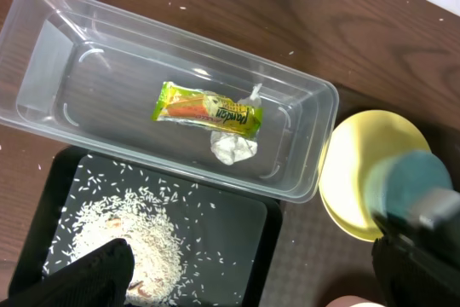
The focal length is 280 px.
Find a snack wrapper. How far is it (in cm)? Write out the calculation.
Pixel: (186, 106)
Endpoints: (159, 100), (261, 120)
Size in pixels = sqrt((261 - 159)**2 + (120 - 100)**2) = 104 px
True size ~ 13.2 cm
Depth = focal length * true size / size in pixels = 280 * 13.2 / 104 = 35.5 cm
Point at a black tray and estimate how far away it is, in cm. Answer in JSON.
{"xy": [242, 280], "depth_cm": 37.4}
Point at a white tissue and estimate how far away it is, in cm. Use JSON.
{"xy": [232, 148], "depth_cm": 34.1}
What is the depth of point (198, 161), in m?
0.367
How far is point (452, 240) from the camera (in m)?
0.220
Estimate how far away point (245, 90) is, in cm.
37.7
